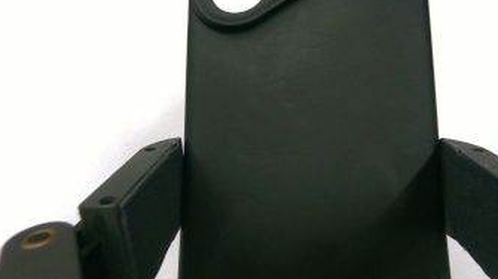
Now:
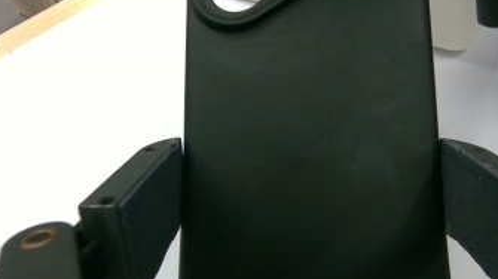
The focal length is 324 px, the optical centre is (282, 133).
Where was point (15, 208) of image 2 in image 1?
[165, 67]
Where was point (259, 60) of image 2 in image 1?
moved
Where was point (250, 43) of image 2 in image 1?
moved
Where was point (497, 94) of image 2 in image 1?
out of view
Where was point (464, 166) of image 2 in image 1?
on the gripper
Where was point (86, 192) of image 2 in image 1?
hidden
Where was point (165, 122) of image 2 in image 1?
hidden
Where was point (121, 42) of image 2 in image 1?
out of view
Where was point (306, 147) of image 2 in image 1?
moved
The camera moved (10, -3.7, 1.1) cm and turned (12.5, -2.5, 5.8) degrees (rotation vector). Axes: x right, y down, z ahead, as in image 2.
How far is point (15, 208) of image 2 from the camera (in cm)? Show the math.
Match in image 1: (165, 67)
Lens distortion: small
Corrected for the turn = (165, 67) rotated by (-12.5, 2.5, -5.8) degrees = (180, 150)
Disparity in x = 180 - 15 = 165 px
Pixels from centre = 180 - 282 = -102 px
Depth = (focal length · move right - pixels from centre · move ahead) / disparity = (324 · 10 - (-102) · 1.1) / 165 = (3240 - (-112.2)) / 165 = 3352.2 / 165 = 20.3 cm
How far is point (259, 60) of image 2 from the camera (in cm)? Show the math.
Match in image 1: it moved, so can't triangulate
Depth by eye ≈ 8.8 cm
